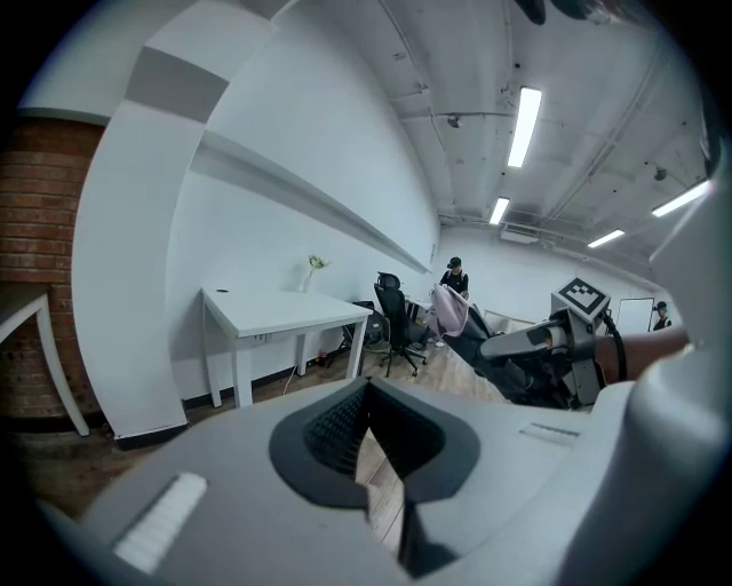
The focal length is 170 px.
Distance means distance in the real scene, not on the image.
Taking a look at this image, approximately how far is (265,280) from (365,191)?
116.6cm

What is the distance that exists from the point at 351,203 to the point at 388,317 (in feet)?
3.90

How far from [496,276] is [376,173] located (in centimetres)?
458.9

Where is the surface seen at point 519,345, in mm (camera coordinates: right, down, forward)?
(171, 59, 149)

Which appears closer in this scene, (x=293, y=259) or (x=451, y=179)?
(x=293, y=259)

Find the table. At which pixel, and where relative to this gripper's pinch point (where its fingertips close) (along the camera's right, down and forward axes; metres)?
(273, 306), offset (-0.427, 0.012, 0.626)

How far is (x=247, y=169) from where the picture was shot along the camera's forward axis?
2.463 feet

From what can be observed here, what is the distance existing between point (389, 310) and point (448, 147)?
2.89 meters

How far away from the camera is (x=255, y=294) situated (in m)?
0.85

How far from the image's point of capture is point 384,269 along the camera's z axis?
2.46 metres

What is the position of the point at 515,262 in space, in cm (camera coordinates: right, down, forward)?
(429.6, -83.9, 400.1)

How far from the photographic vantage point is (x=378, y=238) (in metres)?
2.13

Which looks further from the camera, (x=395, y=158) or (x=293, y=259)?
(x=395, y=158)

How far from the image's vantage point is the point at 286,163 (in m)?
0.79

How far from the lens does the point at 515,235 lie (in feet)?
12.15

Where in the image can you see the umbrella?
(453, 310)

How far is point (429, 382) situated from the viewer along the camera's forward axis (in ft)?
5.46

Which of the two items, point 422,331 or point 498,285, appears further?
point 498,285

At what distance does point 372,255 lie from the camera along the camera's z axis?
209.6 centimetres
